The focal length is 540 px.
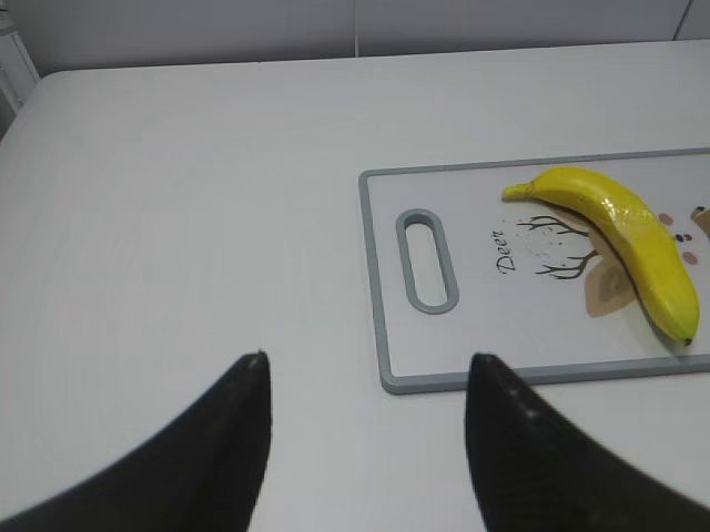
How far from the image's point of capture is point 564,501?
2.69 inches

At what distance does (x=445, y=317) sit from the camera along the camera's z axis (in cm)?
40.6

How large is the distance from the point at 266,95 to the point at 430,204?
25.1 centimetres

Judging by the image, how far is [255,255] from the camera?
45.7 centimetres

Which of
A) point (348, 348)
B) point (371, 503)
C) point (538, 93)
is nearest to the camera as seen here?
point (371, 503)

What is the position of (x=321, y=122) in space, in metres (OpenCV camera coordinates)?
(-0.038, -0.136, 0.579)

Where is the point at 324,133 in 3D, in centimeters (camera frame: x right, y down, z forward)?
(-3.4, -12.2, 56.7)

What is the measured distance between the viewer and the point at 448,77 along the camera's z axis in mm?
631

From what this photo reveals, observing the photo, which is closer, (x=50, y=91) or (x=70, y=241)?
(x=70, y=241)

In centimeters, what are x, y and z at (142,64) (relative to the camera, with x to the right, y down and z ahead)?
(-26.4, -22.8, 67.5)

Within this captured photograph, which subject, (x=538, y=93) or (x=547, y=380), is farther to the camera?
(x=538, y=93)

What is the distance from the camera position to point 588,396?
0.370m

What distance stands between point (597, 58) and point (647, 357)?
0.410 metres

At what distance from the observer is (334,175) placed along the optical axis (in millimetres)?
522

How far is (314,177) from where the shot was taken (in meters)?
0.521

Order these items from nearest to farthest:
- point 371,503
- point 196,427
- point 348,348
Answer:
point 196,427
point 371,503
point 348,348

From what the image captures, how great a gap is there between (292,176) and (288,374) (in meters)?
0.211

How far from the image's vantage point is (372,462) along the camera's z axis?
342mm

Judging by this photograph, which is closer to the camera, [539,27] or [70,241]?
[70,241]

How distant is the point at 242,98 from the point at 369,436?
415 millimetres

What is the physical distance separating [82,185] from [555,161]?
451 mm

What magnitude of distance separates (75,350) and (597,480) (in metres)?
0.407

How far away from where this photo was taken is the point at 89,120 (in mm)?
593
